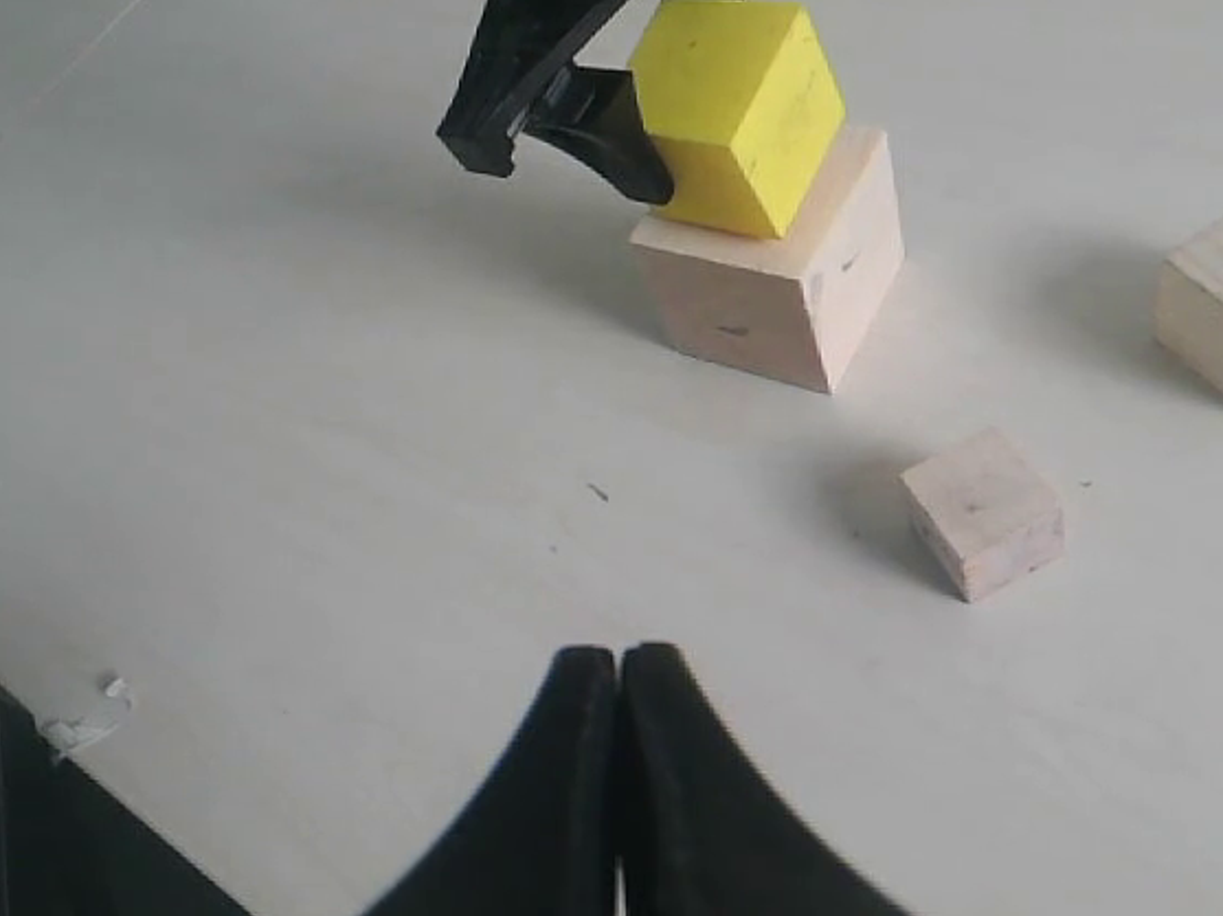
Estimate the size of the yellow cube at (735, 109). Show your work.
Actual span ~ 8.2 cm
Opposite edges: (729, 231), (742, 1)
Span in the image = sqrt((742 - 729)**2 + (231 - 1)**2) = 230 px
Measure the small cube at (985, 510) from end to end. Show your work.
Actual span ~ 5.3 cm
Opposite edges: (953, 448), (1020, 577)
Span in the image = sqrt((1020 - 953)**2 + (577 - 448)**2) = 145 px
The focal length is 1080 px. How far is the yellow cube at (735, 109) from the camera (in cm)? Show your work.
Distance = focal length * actual span / span in the image = 1080 * 8.2 / 230 = 38.5 cm
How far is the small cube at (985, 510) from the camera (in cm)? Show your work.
Distance = focal length * actual span / span in the image = 1080 * 5.3 / 145 = 39.5 cm
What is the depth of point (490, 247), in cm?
60.0
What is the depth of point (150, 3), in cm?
89.1
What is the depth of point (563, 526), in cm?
48.4
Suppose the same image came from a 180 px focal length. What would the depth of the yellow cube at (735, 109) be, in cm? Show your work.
Distance = focal length * actual span / span in the image = 180 * 8.2 / 230 = 6.4 cm
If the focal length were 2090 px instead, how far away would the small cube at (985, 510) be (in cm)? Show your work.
Distance = focal length * actual span / span in the image = 2090 * 5.3 / 145 = 76.4 cm
